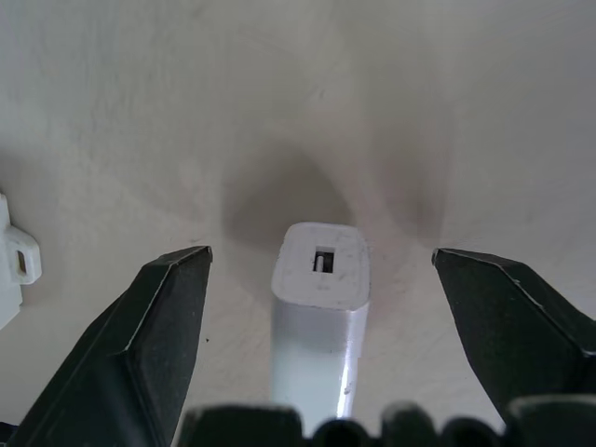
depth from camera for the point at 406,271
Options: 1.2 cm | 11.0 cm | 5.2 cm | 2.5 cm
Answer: 11.0 cm
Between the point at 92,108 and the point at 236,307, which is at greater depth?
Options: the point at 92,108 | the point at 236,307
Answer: the point at 236,307
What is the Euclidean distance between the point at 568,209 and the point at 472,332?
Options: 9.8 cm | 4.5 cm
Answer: 4.5 cm
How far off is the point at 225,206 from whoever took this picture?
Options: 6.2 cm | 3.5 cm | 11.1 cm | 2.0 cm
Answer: 11.1 cm
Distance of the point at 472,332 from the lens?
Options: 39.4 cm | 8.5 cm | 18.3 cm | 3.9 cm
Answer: 8.5 cm
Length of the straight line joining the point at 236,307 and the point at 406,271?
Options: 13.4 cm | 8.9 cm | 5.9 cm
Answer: 5.9 cm
